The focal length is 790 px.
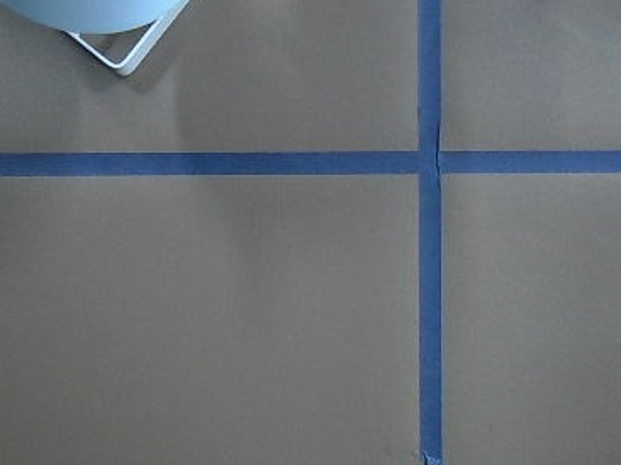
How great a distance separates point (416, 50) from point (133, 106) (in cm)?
12.6

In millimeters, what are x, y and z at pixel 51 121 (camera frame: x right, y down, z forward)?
(-112, -48, 348)

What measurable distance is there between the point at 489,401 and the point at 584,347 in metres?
0.049

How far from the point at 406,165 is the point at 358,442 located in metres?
0.124

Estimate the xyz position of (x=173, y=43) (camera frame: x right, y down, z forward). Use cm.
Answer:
(-5.9, -8.2, 35.1)

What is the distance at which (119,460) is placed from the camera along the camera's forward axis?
34.1 cm

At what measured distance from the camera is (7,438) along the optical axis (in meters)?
0.341

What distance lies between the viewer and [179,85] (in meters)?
0.350

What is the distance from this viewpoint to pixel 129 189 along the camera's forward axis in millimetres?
347

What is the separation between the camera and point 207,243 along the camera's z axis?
347 mm

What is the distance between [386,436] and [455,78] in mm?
161

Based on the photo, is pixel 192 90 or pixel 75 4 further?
pixel 192 90

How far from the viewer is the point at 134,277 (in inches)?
13.60

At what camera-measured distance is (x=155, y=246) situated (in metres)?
0.346

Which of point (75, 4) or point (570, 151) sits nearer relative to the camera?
point (75, 4)

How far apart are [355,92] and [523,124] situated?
7.6cm

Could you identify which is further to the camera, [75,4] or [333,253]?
[333,253]

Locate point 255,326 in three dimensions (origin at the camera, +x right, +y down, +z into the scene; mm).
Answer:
(-24, 41, 346)

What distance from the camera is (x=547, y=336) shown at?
348 millimetres

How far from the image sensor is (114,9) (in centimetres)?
24.9

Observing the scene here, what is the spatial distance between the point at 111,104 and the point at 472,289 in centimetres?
17.8
